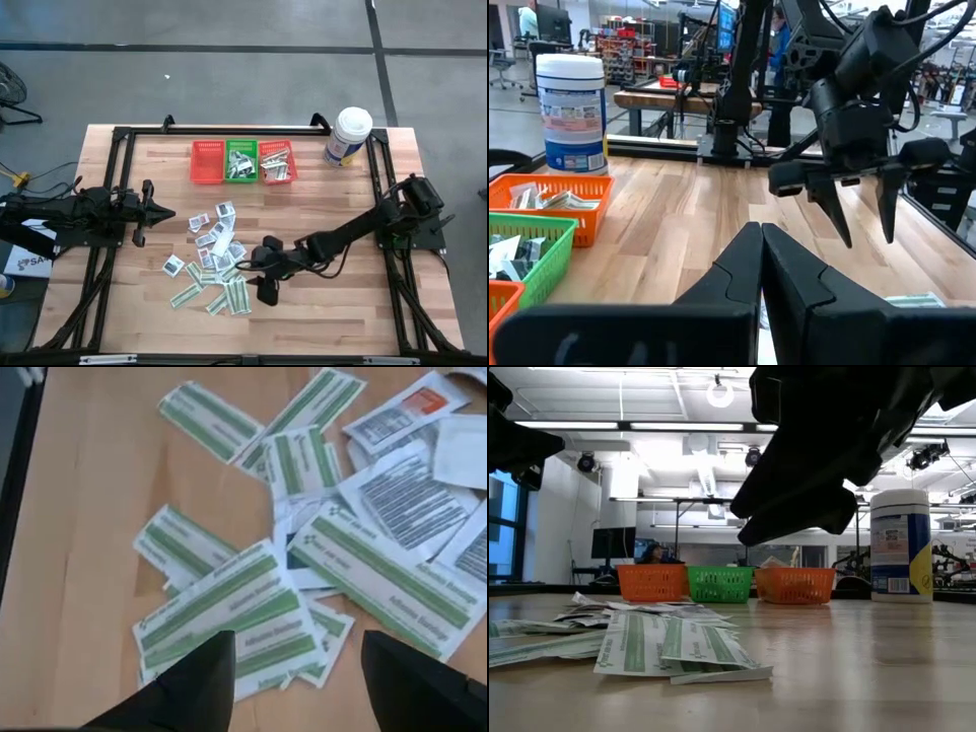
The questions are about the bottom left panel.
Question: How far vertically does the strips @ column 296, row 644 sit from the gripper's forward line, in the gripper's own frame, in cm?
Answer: down 3.4

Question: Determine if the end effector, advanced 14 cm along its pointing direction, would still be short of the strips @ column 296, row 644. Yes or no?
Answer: no

